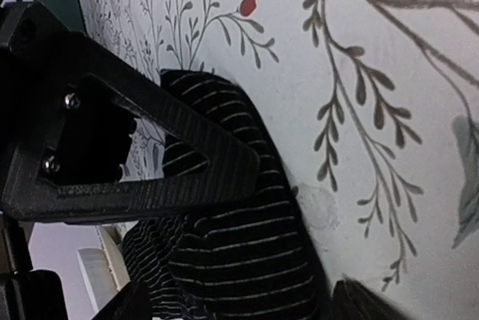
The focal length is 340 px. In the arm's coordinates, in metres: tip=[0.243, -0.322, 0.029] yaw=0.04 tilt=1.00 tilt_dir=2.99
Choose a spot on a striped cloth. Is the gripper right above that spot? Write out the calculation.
Striped cloth: at (230, 267)
Going straight down, the gripper lands at: (244, 298)
Error right in the picture: about -0.008 m
Error up in the picture: about 0.006 m
Picture right, in the arm's axes = (cos(yaw), sin(yaw)) = (cos(0.04), sin(0.04)) = (0.999, 0.040)
Picture up, in the arm's axes = (-sin(yaw), cos(yaw)) = (-0.040, 0.999)
Move = error right * picture right + error up * picture up = -0.008 * (0.999, 0.040) + 0.006 * (-0.040, 0.999) = (-0.008, 0.006) m
Target = tip + move = (0.243, -0.322) + (-0.008, 0.006) = (0.235, -0.316) m
Length of the move = sqrt((-0.008)^2 + 0.006^2) = 0.010 m
Lined up (within 0.02 m)? 0.010 < 0.02, so yes
